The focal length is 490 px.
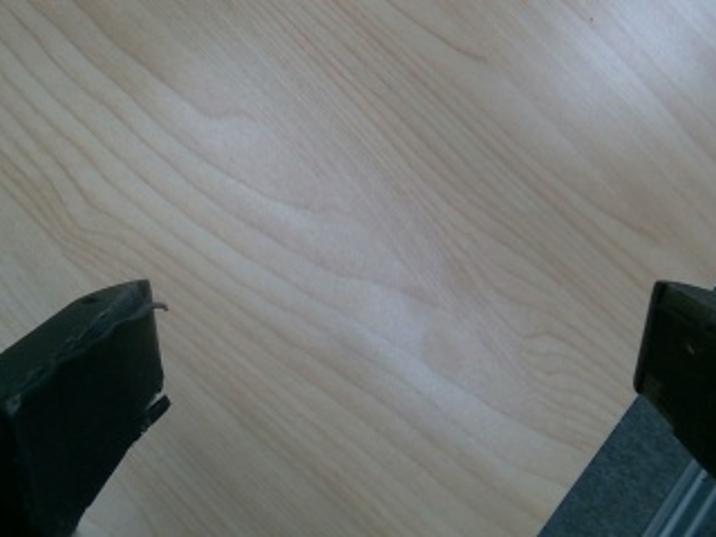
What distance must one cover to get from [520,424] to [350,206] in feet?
0.360

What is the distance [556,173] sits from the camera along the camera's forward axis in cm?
21.3

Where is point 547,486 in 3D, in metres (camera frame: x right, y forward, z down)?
(0.075, 0.192, 0.086)

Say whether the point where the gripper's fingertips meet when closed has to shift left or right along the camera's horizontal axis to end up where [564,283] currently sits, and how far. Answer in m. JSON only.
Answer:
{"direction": "right", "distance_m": 0.079}

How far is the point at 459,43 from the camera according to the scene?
0.213 m

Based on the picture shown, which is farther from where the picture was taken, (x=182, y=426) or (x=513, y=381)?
(x=513, y=381)

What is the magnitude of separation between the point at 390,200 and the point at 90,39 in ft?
0.423

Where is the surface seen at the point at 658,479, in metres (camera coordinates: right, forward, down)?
(0.522, 0.838, 0.367)

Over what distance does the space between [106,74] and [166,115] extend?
1.04 inches

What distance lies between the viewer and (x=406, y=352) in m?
0.188

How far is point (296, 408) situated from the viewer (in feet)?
0.581

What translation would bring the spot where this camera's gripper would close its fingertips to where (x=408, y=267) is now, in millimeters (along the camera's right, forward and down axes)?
(11, 81, -7)

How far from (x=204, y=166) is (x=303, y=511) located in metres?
0.131

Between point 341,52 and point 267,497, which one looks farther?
point 341,52

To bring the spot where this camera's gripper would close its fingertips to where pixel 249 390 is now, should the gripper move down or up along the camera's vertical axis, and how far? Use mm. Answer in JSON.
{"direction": "down", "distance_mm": 37}

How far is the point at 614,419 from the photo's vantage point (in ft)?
0.663

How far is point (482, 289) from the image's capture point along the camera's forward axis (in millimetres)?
198

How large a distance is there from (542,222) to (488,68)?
72 millimetres

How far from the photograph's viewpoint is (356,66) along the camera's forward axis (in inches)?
7.93

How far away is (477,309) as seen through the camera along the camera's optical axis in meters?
0.197

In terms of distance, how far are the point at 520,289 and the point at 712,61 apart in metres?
0.162

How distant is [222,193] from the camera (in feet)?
0.600

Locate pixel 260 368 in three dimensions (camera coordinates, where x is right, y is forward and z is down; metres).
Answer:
(-0.035, 0.177, 0.036)

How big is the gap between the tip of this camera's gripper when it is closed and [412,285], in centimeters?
8.1
